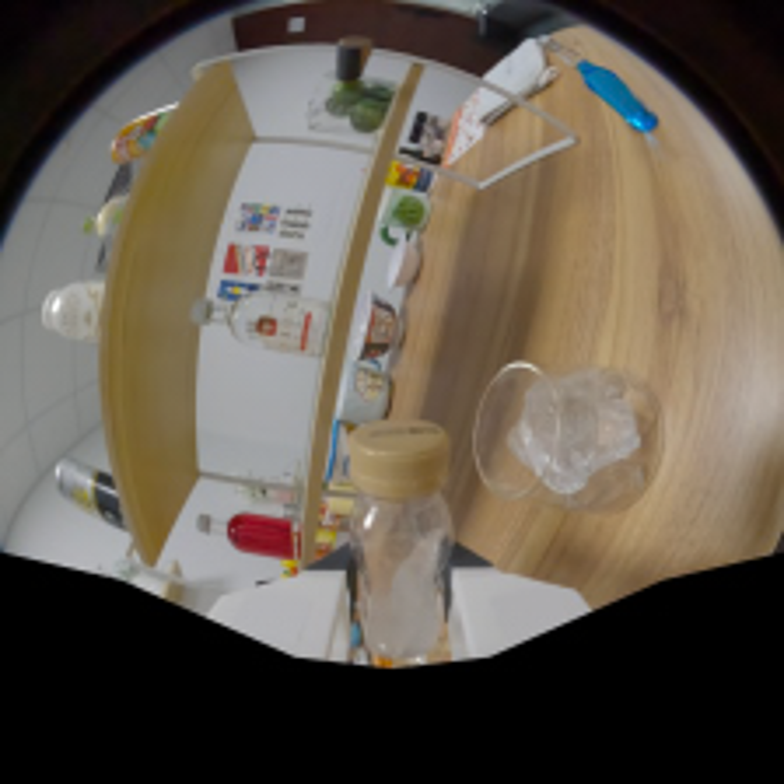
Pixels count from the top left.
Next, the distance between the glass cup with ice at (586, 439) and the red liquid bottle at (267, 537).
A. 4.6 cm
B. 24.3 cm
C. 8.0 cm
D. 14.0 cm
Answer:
B
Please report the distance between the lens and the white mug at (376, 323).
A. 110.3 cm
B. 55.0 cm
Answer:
B
